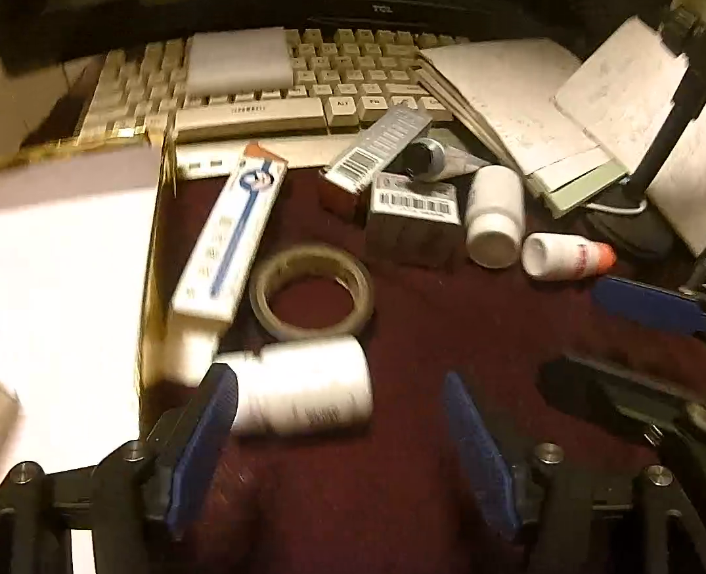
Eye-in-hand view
Of pixel <159, 31> and pixel <44, 264>, the camera is farther from pixel <159, 31>.
Measured from the camera, the farther of pixel <287, 26> and pixel <259, 490> is pixel <287, 26>.
The camera's distance to pixel <527, 273> comes out to twenty-three centimetres.
The photo places pixel <105, 185> at a depth of twenty-two centimetres.
The depth of pixel <459, 413> is ten centimetres.
Going straight from pixel <259, 490> to pixel <459, 413> covers nine centimetres.
